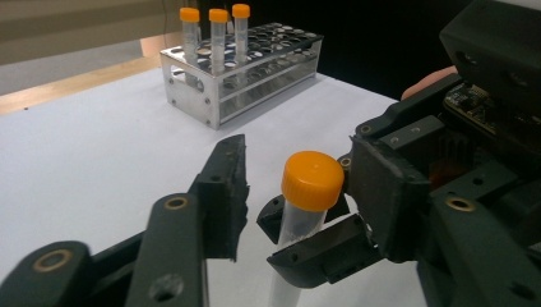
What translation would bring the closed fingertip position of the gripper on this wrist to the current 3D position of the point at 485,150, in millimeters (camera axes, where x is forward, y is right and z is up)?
(0, 78, 3)

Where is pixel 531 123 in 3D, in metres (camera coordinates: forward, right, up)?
(0.102, 0.097, 0.011)

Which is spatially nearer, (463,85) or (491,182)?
(491,182)

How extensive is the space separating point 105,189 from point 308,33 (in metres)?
0.375

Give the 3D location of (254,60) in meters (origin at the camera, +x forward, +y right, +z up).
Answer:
(0.353, -0.020, 0.118)

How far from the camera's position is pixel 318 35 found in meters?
0.462

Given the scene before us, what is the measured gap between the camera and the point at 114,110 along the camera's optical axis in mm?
368

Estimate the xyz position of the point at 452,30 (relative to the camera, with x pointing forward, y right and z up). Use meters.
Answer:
(0.115, 0.076, 0.051)

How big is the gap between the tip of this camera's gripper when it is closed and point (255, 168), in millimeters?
198

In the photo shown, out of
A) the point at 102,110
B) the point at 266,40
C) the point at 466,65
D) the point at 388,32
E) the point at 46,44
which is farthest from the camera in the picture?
the point at 46,44

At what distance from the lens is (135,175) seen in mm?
282

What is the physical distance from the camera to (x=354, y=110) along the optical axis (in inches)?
16.57

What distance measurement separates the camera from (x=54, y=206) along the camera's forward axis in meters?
0.246

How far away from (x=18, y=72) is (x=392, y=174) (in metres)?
2.502

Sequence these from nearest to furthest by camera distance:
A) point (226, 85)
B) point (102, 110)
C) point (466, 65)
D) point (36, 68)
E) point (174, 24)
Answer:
point (466, 65), point (226, 85), point (102, 110), point (174, 24), point (36, 68)

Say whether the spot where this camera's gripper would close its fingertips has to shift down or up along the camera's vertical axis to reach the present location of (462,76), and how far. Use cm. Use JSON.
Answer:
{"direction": "up", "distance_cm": 3.7}

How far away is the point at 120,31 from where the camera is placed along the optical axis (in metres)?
1.442

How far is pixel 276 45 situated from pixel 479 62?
329mm

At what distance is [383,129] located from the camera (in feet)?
0.463

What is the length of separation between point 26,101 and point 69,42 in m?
1.180

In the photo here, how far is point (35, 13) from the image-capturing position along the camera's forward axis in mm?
1168

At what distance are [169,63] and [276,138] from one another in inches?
6.52

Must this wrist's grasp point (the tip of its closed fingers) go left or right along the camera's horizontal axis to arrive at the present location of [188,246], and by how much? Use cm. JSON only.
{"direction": "left", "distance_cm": 2.7}

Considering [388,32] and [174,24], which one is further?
[174,24]

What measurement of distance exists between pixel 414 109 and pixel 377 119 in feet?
0.059

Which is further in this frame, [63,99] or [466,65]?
[63,99]

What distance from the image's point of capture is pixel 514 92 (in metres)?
0.101
